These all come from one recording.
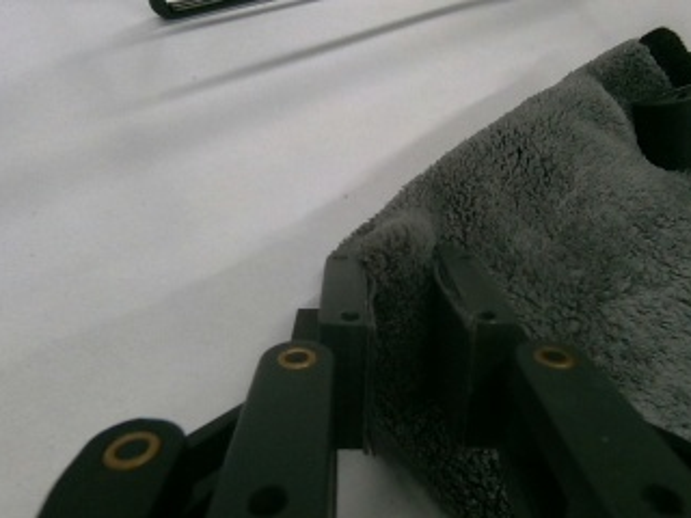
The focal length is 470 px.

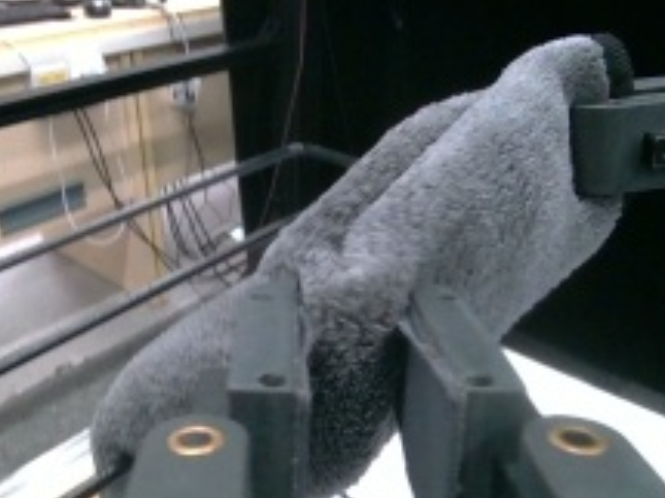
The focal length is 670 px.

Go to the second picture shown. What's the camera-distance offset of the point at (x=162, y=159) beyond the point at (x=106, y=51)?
24.9 cm
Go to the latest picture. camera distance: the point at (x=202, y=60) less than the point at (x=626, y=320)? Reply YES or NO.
NO
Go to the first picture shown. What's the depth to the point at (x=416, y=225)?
9.7 cm
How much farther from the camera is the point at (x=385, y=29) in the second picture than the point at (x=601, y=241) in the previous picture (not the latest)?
135.2 cm
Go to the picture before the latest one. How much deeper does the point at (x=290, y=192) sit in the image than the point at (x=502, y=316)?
5.1 cm
